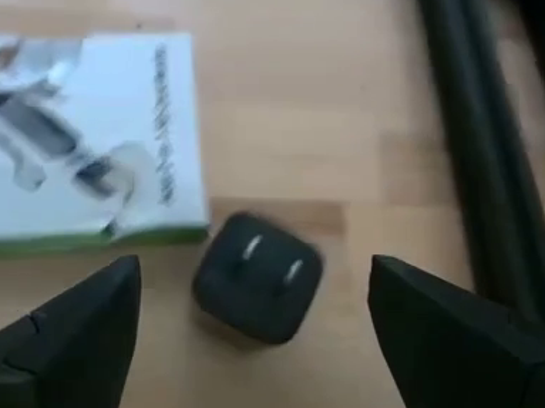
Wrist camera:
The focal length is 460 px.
- Need depth of the white packet at 32,145 from the camera.
A) 6.3 inches
B) 1.5 inches
C) 3.1 inches
- A
- Estimate the distance between the camera and the black plug at 258,293.
A) 2.1 inches
B) 3.5 inches
C) 5.8 inches
- C
- Answer this for the image: the spot at 460,343 closer to the camera than the spot at 57,2?
A) Yes
B) No
- A
- The spot at 363,226 is how far from the camera?
A) 14.9 inches
B) 7.4 inches
- B
- What's the distance from my viewpoint to the spot at 451,41?
A) 34.4 inches
B) 4.2 inches
C) 17.1 inches
D) 8.5 inches
- D
